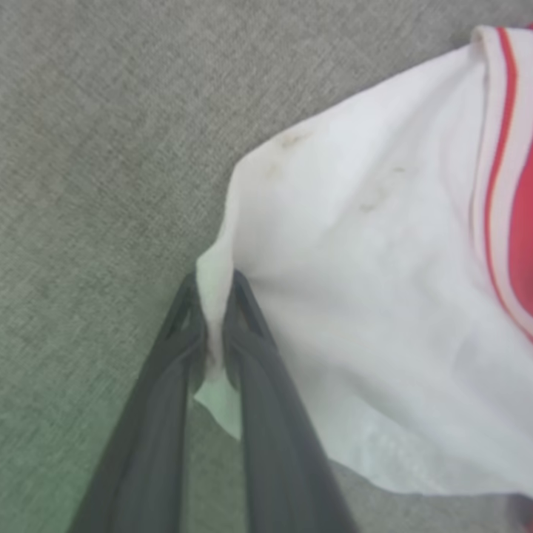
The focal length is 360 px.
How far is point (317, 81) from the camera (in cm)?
9.4
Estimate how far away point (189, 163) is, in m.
0.092
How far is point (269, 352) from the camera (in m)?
0.073
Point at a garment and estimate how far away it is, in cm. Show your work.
Pixel: (392, 246)
Edges: (451, 52), (451, 493)
Size in the image = 493 - 52 = 441 px
Real size: about 12.6 cm
Distance from the camera = focal length * real size / size in the image = 360 * 12.6 / 441 = 10.3 cm
